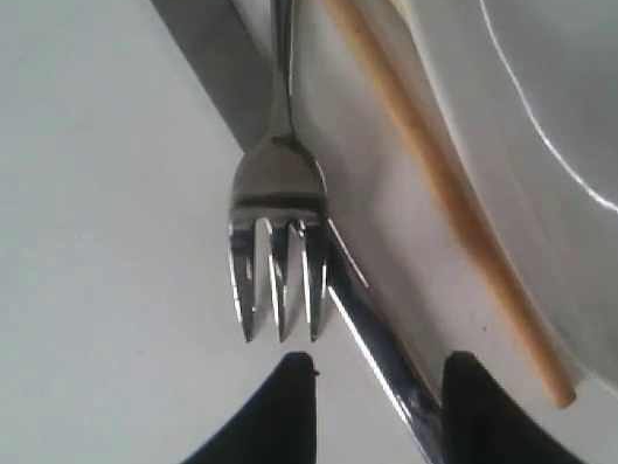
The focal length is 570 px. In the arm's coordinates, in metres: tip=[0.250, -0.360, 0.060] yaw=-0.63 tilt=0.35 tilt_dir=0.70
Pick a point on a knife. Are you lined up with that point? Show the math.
Knife: pixel (372, 319)
Where the gripper would land: (368, 361)
Gap right in the picture ≈ 0.001 m
Gap up in the picture ≈ 0.011 m
Picture right, in the arm's axes = (cos(yaw), sin(yaw)) = (cos(-0.63), sin(-0.63)) = (0.808, -0.589)
Picture up, in the arm's axes = (-sin(yaw), cos(yaw)) = (0.589, 0.808)
Move = gap right × picture right + gap up × picture up = 0.001 × (0.808, -0.589) + 0.011 × (0.589, 0.808) = (0.007, 0.008) m
Goal = tip + move = (0.250, -0.360) + (0.007, 0.008) = (0.257, -0.352) m
Length of the move = √(0.007² + 0.008²) = 0.011 m
Lined up (within 0.02 m)? 0.011 < 0.02, so yes
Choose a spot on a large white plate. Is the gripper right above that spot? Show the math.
Large white plate: pixel (608, 150)
Where the gripper would land: (368, 361)
Gap right in the picture ≈ 0.064 m
Gap up in the picture ≈ 0.055 m
Picture right, in the arm's axes = (cos(yaw), sin(yaw)) = (cos(-0.63), sin(-0.63)) = (0.808, -0.589)
Picture up, in the arm's axes = (-sin(yaw), cos(yaw)) = (0.589, 0.808)
Move = gap right × picture right + gap up × picture up = 0.064 × (0.808, -0.589) + 0.055 × (0.589, 0.808) = (0.084, 0.007) m
Goal = tip + move = (0.250, -0.360) + (0.084, 0.007) = (0.334, -0.353) m
Length of the move = √(0.084² + 0.007²) = 0.084 m
Lined up (within 0.02 m)? 0.084 ≥ 0.02, so no
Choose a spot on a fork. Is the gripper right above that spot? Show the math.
Fork: pixel (278, 209)
Where the gripper would land: (368, 361)
Gap right in the picture ≈ -0.022 m
Gap up in the picture ≈ 0.038 m
Picture right, in the arm's axes = (cos(yaw), sin(yaw)) = (cos(-0.63), sin(-0.63)) = (0.808, -0.589)
Picture up, in the arm's axes = (-sin(yaw), cos(yaw)) = (0.589, 0.808)
Move = gap right × picture right + gap up × picture up = -0.022 × (0.808, -0.589) + 0.038 × (0.589, 0.808) = (0.005, 0.044) m
Goal = tip + move = (0.250, -0.360) + (0.005, 0.044) = (0.255, -0.316) m
Length of the move = √(0.005² + 0.044²) = 0.044 m
Lined up (within 0.02 m)? 0.044 ≥ 0.02, so no
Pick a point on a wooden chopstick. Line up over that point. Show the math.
Wooden chopstick: pixel (450, 191)
Where the gripper would land: (368, 361)
Gap right in the picture ≈ 0.021 m
Gap up in the picture ≈ 0.044 m
Picture right, in the arm's axes = (cos(yaw), sin(yaw)) = (cos(-0.63), sin(-0.63)) = (0.808, -0.589)
Picture up, in the arm's axes = (-sin(yaw), cos(yaw)) = (0.589, 0.808)
Move = gap right × picture right + gap up × picture up = 0.021 × (0.808, -0.589) + 0.044 × (0.589, 0.808) = (0.043, 0.023) m
Goal = tip + move = (0.250, -0.360) + (0.043, 0.023) = (0.293, -0.337) m
Length of the move = √(0.043² + 0.023²) = 0.049 m
Lined up already (within 0.02 m)? 0.049 ≥ 0.02, so no
